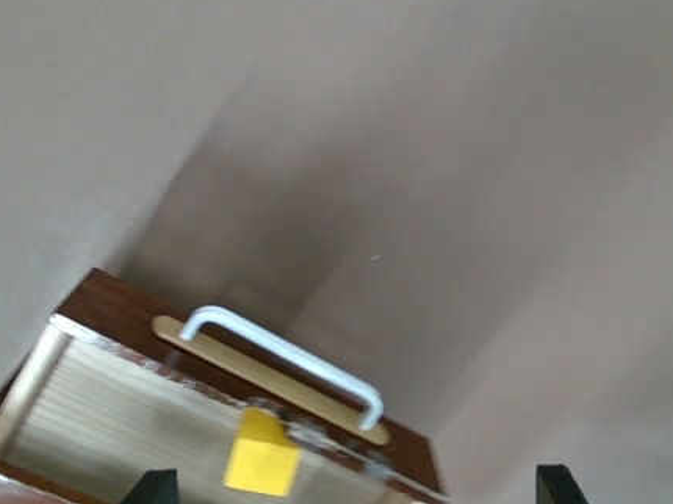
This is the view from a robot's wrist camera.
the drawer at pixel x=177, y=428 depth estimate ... 20.1in
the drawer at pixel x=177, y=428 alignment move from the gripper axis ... 6.8in left; 4.9in down
